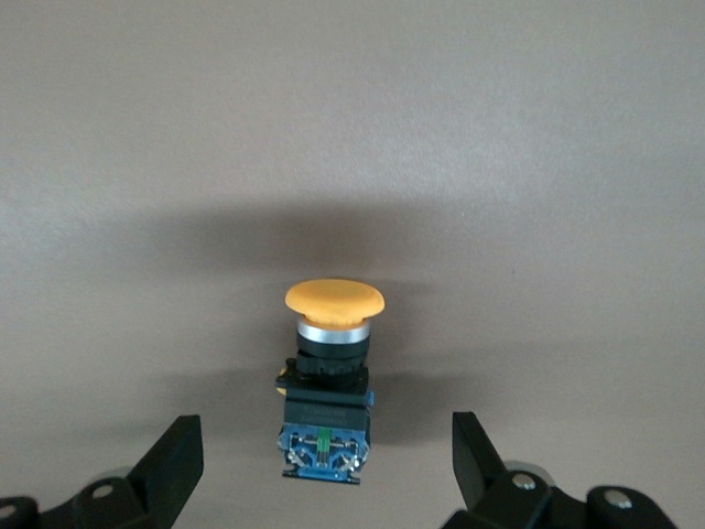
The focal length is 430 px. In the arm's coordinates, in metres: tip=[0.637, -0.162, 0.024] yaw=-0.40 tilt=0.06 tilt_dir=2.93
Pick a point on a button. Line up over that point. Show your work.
Button: pixel (331, 363)
Spot straight below the gripper: (328, 414)
Offset right in the picture ≈ 0.001 m
Offset up in the picture ≈ 0.020 m
Picture right, in the arm's axes = (cos(yaw), sin(yaw)) = (cos(-0.40), sin(-0.40)) = (0.921, -0.389)
Picture up, in the arm's axes = (-sin(yaw), cos(yaw)) = (0.389, 0.921)
Move = offset right · picture right + offset up · picture up = 0.001 · (0.921, -0.389) + 0.020 · (0.389, 0.921) = (0.009, 0.018) m
Goal = tip + move = (0.637, -0.162) + (0.009, 0.018) = (0.646, -0.144) m
Distance to move = √(0.009² + 0.018²) = 0.02012 m
Lined up before moving (within 0.02 m)? 0.02012 ≥ 0.02, so no
